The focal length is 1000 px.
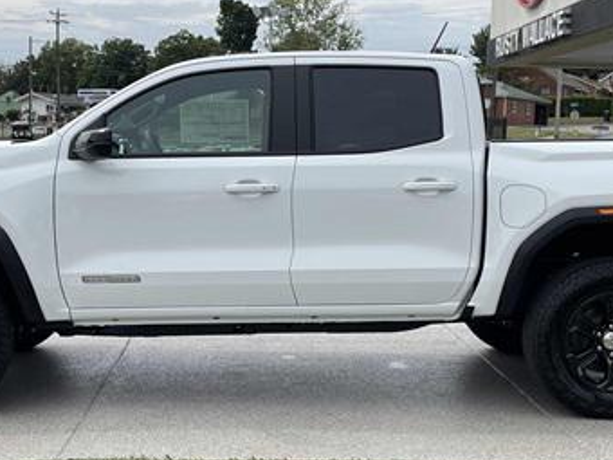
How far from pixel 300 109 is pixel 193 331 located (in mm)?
1354

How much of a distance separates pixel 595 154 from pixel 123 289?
2.64 m

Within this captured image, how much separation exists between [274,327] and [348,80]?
1432mm

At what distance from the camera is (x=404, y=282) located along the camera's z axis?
17.5ft

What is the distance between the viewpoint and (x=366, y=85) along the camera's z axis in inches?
219

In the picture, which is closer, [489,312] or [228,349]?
[489,312]

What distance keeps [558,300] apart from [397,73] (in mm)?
1533

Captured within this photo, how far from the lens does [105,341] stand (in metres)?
7.48

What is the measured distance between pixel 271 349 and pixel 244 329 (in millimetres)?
1747

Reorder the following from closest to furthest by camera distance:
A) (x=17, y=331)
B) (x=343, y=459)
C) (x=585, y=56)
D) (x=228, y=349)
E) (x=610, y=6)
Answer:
(x=343, y=459) < (x=17, y=331) < (x=228, y=349) < (x=610, y=6) < (x=585, y=56)

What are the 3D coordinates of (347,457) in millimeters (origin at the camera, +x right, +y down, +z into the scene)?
(196, 1099, 4794)

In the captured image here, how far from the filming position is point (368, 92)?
5530 mm

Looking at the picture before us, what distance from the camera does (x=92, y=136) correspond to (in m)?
5.15

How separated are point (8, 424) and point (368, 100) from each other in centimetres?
264

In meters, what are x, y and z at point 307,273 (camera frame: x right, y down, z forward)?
(0.00, 0.23, 5.31)

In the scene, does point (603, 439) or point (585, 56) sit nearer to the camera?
point (603, 439)

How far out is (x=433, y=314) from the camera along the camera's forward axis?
543cm

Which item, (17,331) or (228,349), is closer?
(17,331)

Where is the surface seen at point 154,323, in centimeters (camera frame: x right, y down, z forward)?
(-84, 52, 546)

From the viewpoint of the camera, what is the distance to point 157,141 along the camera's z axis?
17.7 ft

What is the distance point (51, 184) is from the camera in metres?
5.27

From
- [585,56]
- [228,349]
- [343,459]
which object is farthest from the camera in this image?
[585,56]

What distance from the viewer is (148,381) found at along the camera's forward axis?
630 cm
